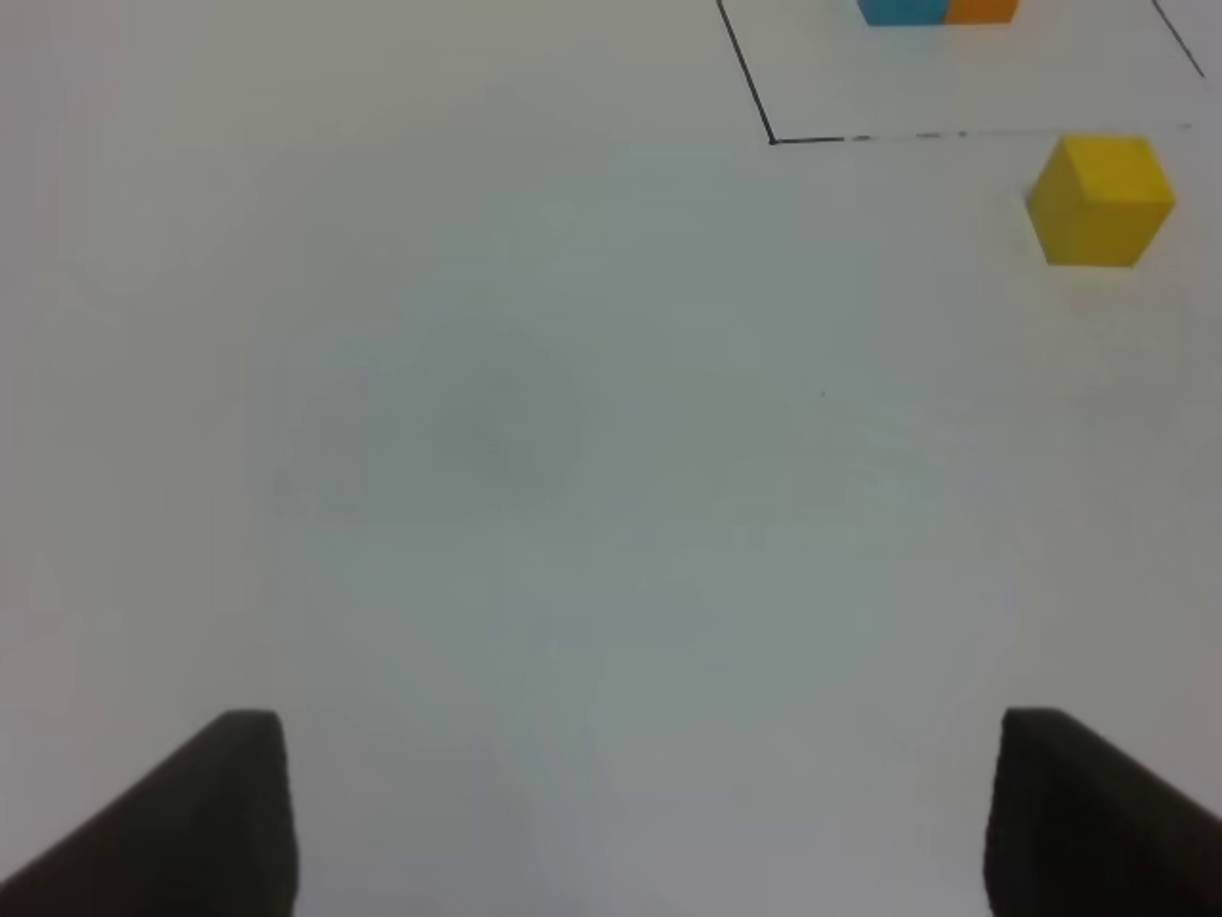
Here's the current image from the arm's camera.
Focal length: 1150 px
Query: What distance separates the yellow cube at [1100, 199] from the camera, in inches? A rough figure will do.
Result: The distance from the camera to the yellow cube at [1100, 199] is 19 inches.
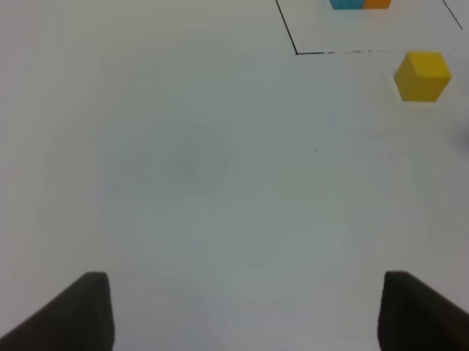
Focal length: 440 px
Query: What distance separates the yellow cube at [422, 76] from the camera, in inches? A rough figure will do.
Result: The distance from the camera to the yellow cube at [422, 76] is 19 inches.
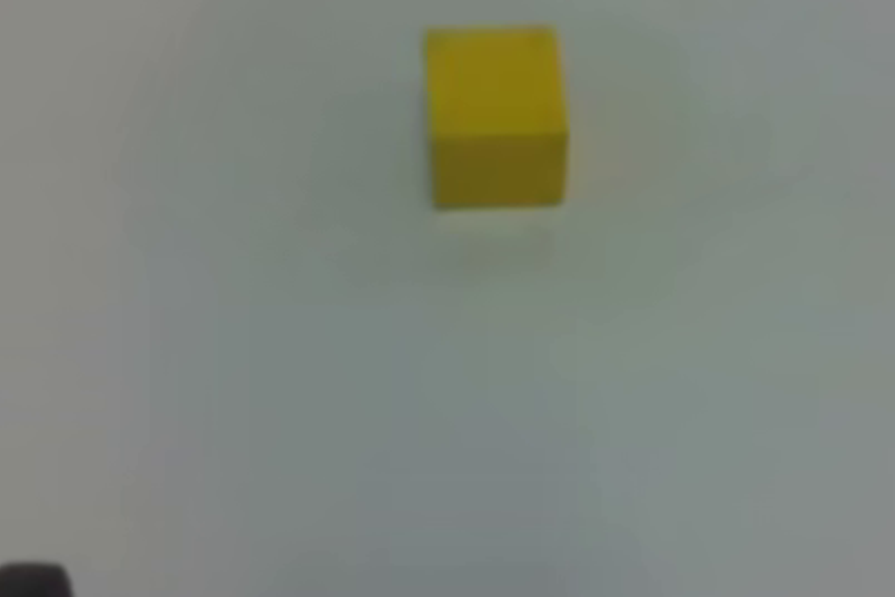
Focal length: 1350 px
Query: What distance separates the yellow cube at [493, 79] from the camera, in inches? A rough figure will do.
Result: The distance from the camera to the yellow cube at [493, 79] is 15 inches.
